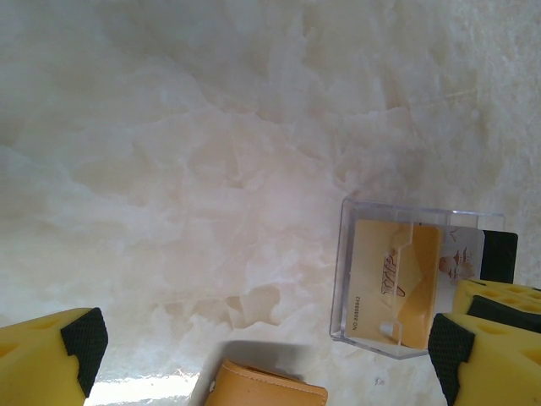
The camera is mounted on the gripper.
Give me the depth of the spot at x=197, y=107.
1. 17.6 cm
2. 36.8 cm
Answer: 1
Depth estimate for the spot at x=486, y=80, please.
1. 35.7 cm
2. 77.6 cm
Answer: 1
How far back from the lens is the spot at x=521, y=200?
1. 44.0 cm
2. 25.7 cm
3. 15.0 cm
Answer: 1
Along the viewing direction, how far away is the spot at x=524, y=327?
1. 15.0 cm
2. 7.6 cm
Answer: 1
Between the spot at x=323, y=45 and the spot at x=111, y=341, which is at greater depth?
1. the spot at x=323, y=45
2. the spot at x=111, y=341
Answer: 1
